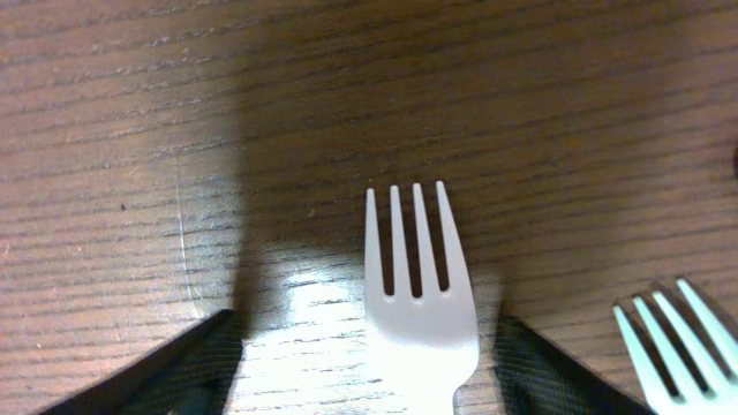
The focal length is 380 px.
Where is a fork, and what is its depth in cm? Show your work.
Position in the image: (421, 329)
Endpoints: (366, 305), (471, 295)
Size in the image = √((471 - 366)² + (305 - 295)²) = 105 px
True size ≈ 2.5 cm
Distance = focal length × true size / size in the image = 380 × 2.5 / 105 = 9.0 cm
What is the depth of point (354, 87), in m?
0.078
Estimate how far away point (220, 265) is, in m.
0.093
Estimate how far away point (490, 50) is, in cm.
7.4
